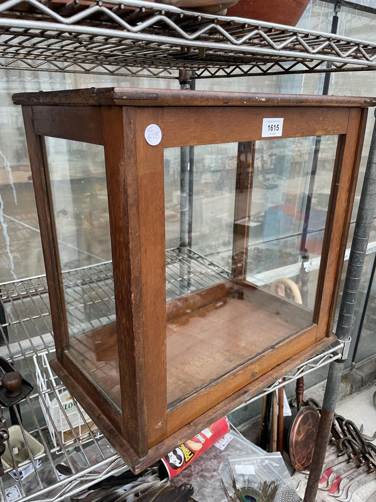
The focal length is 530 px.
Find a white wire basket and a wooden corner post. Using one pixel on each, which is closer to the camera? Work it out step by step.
White wire basket: pixel (56, 406), depth ≈ 125.9 cm
Wooden corner post: pixel (137, 269), depth ≈ 68.1 cm
Depths: 68.1 < 125.9
Answer: wooden corner post
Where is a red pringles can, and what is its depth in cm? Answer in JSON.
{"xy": [194, 447], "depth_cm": 132.2}
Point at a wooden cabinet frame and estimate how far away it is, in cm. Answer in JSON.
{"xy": [149, 259], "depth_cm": 69.0}
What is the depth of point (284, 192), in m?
0.986
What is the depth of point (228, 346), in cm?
92.8
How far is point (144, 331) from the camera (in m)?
0.712
